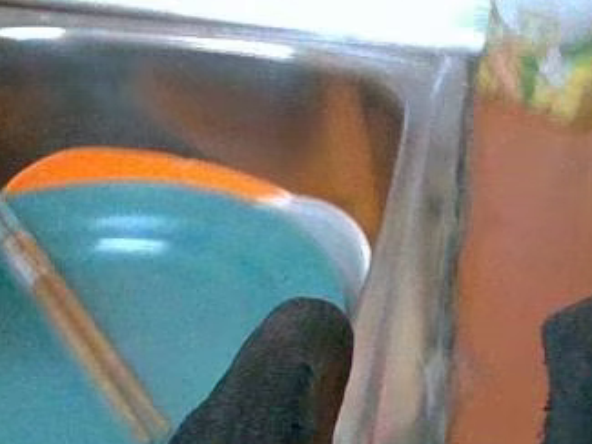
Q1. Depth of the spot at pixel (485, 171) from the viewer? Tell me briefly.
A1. The z-distance from the camera to the spot at pixel (485, 171) is 36.1 centimeters.

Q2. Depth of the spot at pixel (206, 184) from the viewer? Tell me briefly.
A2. The z-distance from the camera to the spot at pixel (206, 184) is 49.3 centimeters.

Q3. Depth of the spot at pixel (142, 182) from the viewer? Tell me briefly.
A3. The z-distance from the camera to the spot at pixel (142, 182) is 46.1 centimeters.

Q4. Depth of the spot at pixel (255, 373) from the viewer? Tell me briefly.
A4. The z-distance from the camera to the spot at pixel (255, 373) is 8.2 centimeters.

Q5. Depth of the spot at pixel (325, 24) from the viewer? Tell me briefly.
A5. The z-distance from the camera to the spot at pixel (325, 24) is 53.8 centimeters.

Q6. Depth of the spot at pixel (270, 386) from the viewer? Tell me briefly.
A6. The z-distance from the camera to the spot at pixel (270, 386) is 7.9 centimeters.

